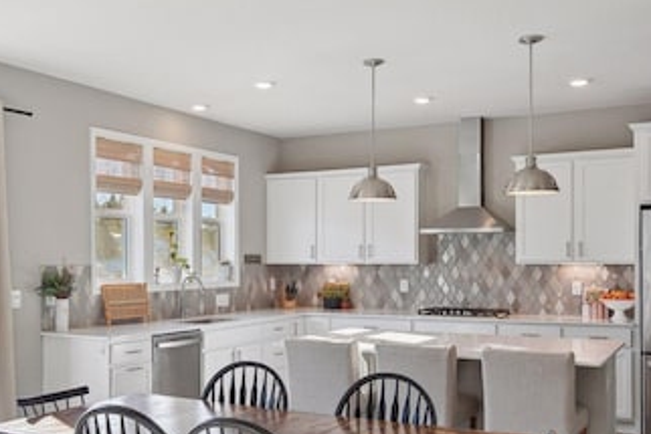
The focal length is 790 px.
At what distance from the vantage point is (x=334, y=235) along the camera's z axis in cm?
782

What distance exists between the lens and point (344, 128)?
26.0ft

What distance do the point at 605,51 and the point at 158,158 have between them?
3525mm

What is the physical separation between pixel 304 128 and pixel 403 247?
1539 millimetres

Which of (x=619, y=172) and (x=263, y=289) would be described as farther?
(x=263, y=289)

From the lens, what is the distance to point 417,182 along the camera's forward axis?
7491 mm

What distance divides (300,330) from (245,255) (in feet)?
3.21

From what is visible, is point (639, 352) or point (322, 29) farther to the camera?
point (639, 352)

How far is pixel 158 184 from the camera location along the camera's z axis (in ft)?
21.6

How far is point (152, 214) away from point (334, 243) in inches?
80.4

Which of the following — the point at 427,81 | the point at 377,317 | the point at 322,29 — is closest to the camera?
the point at 322,29

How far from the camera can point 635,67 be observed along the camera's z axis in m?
5.60

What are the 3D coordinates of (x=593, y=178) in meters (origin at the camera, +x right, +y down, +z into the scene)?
(2.19, -0.31, 6.68)

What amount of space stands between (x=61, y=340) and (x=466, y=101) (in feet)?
12.3

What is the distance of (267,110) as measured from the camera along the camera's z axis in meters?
6.90

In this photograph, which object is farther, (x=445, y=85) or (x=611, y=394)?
(x=445, y=85)

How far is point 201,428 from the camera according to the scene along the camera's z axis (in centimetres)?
233

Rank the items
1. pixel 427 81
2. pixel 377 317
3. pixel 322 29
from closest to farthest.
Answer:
1. pixel 322 29
2. pixel 427 81
3. pixel 377 317

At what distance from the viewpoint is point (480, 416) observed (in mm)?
4902

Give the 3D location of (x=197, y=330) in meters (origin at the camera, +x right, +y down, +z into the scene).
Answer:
(-0.99, 0.87, 5.97)

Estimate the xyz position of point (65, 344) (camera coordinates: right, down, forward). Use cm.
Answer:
(-177, 87, 519)

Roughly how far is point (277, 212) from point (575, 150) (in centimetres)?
289

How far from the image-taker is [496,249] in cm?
739
